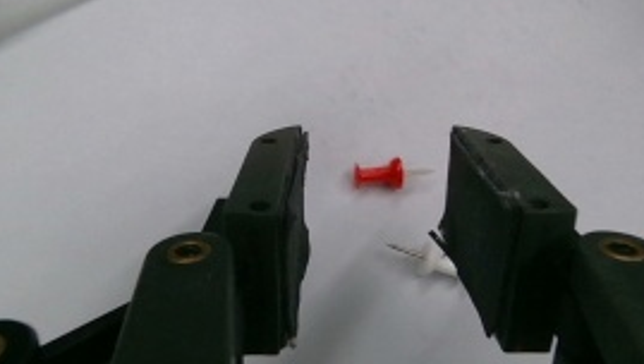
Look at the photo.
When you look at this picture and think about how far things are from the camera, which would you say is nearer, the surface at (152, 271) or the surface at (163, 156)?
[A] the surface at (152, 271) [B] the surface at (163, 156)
[A] the surface at (152, 271)

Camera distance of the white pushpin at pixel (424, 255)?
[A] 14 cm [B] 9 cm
[A] 14 cm

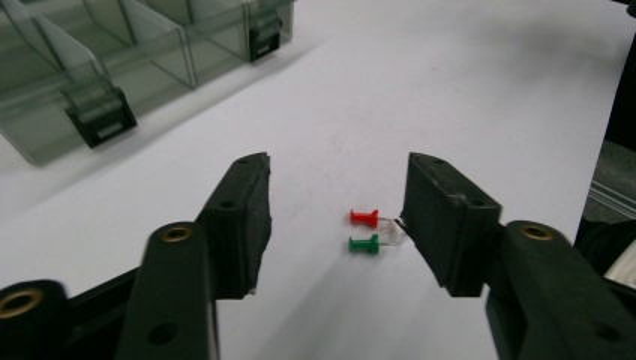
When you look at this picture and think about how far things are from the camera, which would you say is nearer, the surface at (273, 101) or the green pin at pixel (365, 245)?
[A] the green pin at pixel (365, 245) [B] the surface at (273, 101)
[A] the green pin at pixel (365, 245)

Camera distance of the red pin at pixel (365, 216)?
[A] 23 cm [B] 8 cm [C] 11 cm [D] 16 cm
[D] 16 cm

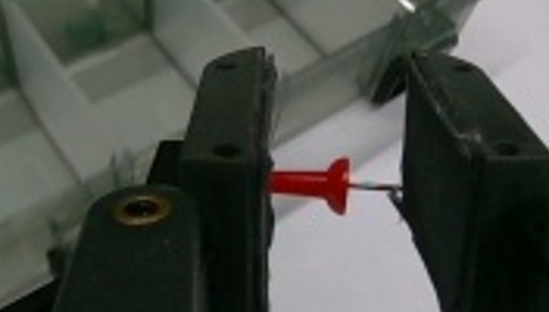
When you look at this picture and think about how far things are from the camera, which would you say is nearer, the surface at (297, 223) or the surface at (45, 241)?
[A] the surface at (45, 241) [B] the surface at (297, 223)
[A] the surface at (45, 241)

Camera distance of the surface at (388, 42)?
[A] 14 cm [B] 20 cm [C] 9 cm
[B] 20 cm

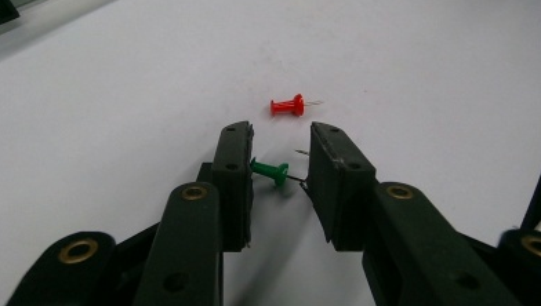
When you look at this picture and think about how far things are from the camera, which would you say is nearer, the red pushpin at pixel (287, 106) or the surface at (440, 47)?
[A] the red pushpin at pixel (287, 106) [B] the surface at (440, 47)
[A] the red pushpin at pixel (287, 106)

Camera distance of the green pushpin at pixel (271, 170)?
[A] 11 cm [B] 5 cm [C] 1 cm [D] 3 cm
[A] 11 cm

